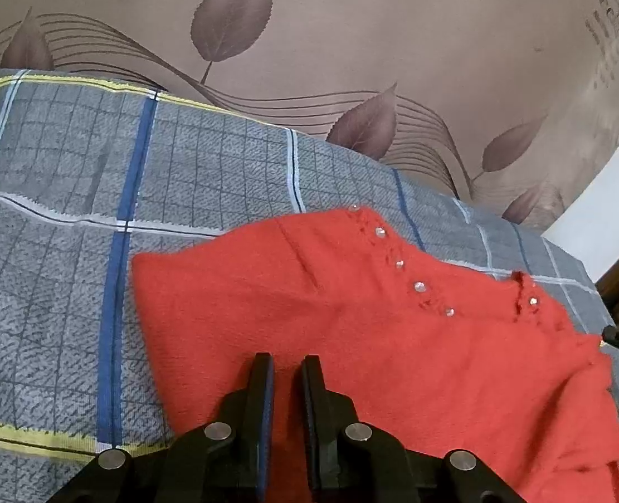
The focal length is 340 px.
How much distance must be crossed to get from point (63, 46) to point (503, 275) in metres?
0.425

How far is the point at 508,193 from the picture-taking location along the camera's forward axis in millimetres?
375

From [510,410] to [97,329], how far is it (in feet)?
0.700

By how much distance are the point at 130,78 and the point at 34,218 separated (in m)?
0.139

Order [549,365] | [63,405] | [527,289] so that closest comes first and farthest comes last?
[63,405], [549,365], [527,289]

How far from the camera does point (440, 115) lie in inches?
10.94

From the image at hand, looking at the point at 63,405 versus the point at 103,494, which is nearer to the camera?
the point at 103,494

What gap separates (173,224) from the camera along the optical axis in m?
0.165

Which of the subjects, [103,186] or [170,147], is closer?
[103,186]

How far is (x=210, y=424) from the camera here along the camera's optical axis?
0.248ft

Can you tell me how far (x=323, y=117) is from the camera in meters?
0.274

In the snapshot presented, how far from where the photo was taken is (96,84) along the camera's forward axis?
18.0 cm

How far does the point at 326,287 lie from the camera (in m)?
0.164

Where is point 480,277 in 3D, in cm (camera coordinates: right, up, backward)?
(14.5, -1.9, -26.3)

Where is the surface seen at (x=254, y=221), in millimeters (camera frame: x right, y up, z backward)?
(-31, 17, -195)

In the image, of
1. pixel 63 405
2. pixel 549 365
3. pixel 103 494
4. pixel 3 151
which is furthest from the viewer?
pixel 549 365

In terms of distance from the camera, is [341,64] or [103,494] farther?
[341,64]

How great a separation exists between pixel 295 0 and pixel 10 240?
22.9 centimetres

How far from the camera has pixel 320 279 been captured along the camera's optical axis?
0.166m

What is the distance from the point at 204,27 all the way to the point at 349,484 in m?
0.263

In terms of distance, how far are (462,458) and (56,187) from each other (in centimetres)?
20.3

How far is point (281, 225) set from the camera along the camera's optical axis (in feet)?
0.598

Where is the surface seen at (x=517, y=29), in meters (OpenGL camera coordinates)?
(0.178, 0.188, -0.202)
